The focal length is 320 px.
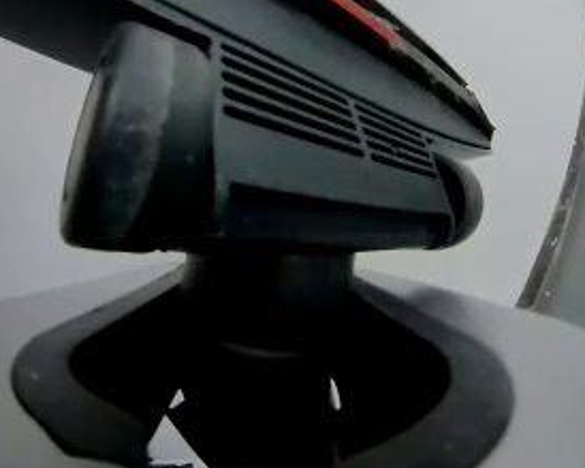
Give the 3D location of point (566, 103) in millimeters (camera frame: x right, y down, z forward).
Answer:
(878, -329, 804)

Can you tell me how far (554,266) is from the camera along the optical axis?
2.501 ft

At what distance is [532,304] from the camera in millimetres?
751

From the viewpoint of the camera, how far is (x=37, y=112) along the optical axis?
326 millimetres

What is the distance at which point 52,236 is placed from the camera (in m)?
0.375

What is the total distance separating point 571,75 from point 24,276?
147.4 centimetres

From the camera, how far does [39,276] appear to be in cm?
37.9

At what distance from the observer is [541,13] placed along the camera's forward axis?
0.740 m

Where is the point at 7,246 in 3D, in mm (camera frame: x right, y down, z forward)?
(-366, 47, 355)

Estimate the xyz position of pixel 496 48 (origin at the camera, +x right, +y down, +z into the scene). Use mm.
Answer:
(522, -415, 639)

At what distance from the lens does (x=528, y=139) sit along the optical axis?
27.91 inches

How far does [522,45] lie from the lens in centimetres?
68.8

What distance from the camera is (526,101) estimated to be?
0.698 meters
